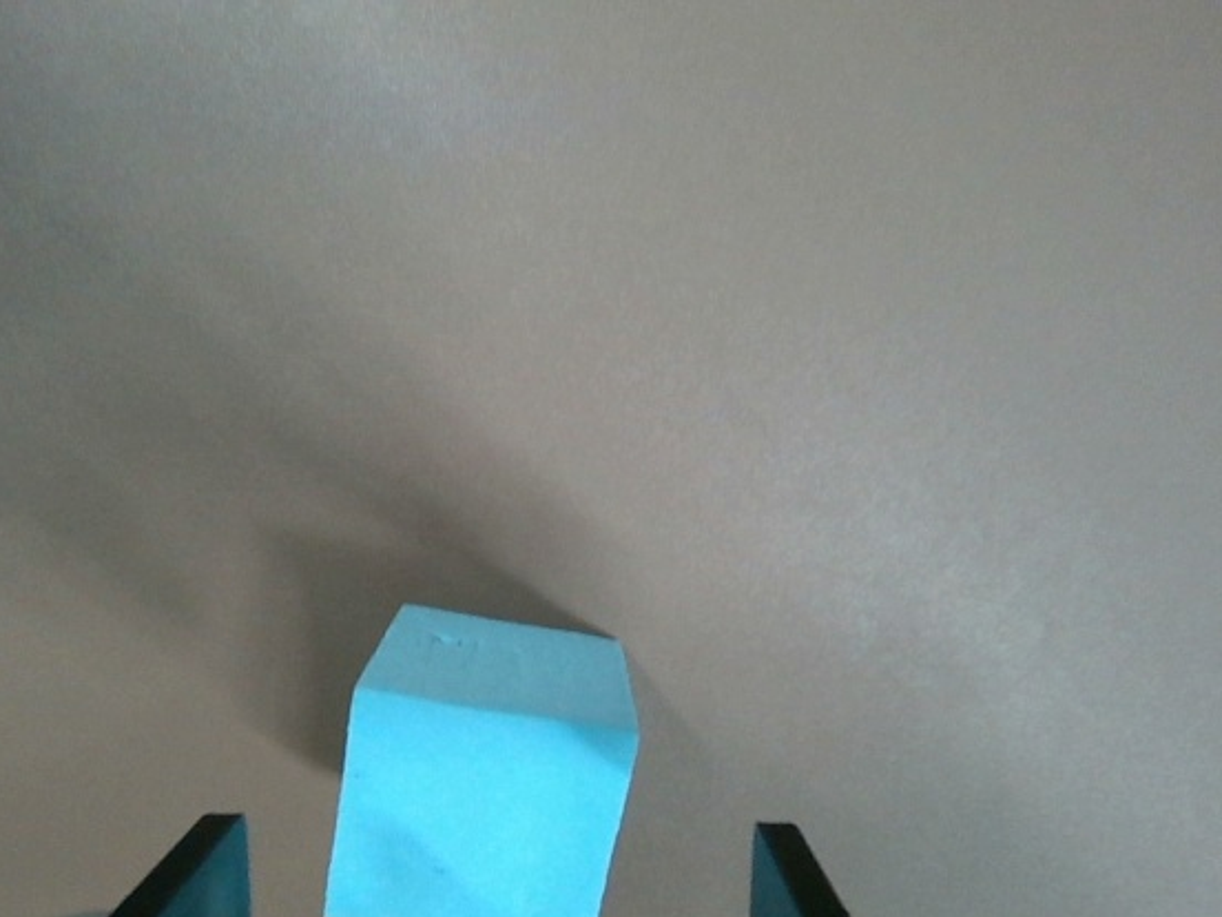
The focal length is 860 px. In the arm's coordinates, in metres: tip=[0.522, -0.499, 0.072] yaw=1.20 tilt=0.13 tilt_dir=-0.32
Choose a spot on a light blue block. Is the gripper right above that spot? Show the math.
Light blue block: at (492, 732)
Going straight down, the gripper lands at: (506, 813)
Error right in the image ~ -0.002 m
Error up in the image ~ 0.020 m
Image right, in the arm's axes = (cos(yaw), sin(yaw)) = (cos(1.20), sin(1.20)) = (0.362, 0.932)
Image up, in the arm's axes = (-sin(yaw), cos(yaw)) = (-0.932, 0.362)
Move = error right * image right + error up * image up = -0.002 * (0.362, 0.932) + 0.020 * (-0.932, 0.362) = (-0.019, 0.005) m
Goal = tip + move = (0.522, -0.499) + (-0.019, 0.005) = (0.503, -0.494) m
Length of the move = sqrt((-0.019)**2 + 0.005**2) = 0.01965 m
Lined up (within 0.02 m)? 0.01965 < 0.02, so yes
